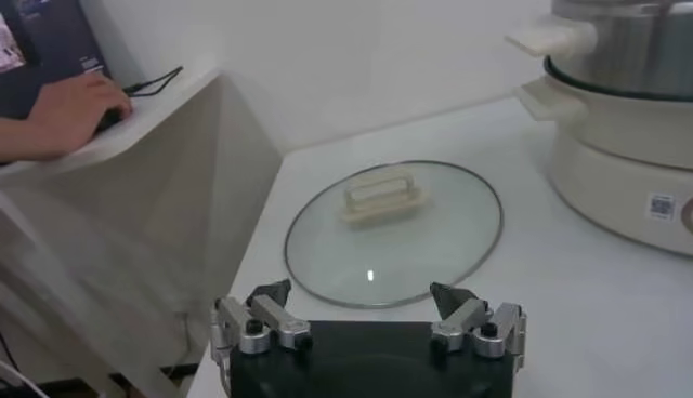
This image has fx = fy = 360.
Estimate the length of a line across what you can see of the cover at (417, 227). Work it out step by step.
Real size ≈ 27.1 cm
Edge pixels: (285, 261), (501, 207)
Size in pixels = √((501 - 285)² + (261 - 207)²) = 223 px
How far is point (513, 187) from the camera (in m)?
0.449
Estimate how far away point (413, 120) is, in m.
0.694
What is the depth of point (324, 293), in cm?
38.5
